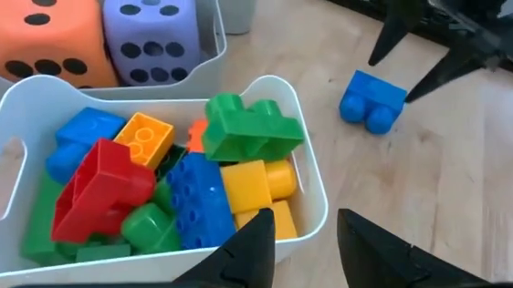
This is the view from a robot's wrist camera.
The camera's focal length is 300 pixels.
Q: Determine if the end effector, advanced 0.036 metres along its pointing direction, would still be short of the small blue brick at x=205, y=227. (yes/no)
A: yes
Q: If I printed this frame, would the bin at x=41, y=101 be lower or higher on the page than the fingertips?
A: higher
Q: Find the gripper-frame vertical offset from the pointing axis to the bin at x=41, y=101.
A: 0.03 metres up
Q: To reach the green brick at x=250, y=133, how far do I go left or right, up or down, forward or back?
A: 0.03 metres left, 0.01 metres up, 0.08 metres forward
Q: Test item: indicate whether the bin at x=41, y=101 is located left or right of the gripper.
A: left
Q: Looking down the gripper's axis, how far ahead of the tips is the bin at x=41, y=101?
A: 0.10 metres
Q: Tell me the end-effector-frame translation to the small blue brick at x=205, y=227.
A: 0.05 metres left, 0.03 metres down, 0.05 metres forward
